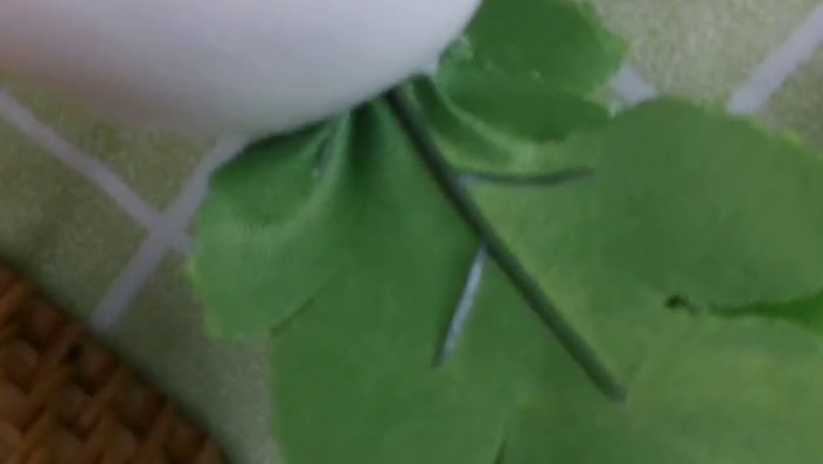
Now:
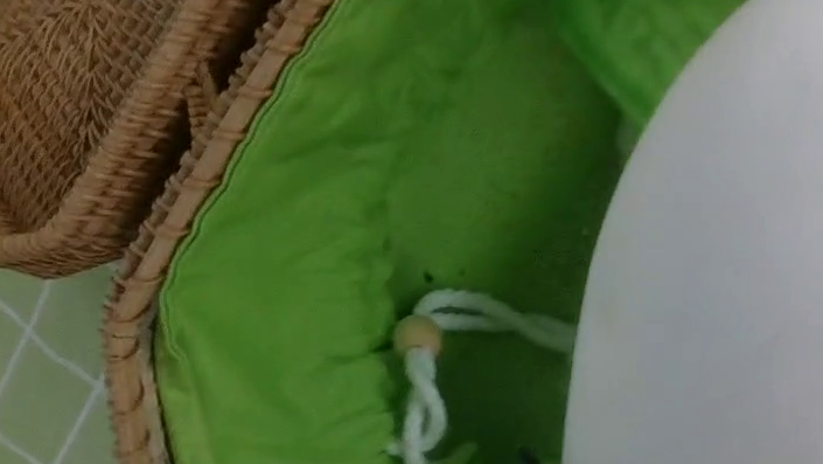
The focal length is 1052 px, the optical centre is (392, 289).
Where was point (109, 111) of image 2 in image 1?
out of view
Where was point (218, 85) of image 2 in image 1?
out of view
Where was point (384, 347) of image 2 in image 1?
out of view
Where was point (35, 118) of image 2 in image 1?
out of view
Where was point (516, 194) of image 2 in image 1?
out of view
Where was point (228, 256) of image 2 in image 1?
out of view
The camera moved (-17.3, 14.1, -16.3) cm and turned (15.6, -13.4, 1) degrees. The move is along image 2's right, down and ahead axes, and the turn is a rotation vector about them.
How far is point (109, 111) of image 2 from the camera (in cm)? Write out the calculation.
Match in image 1: out of view, so can't triangulate
Depth ≈ 31.5 cm
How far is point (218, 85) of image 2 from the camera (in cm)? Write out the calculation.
Match in image 1: out of view, so can't triangulate
Depth ≈ 27.0 cm
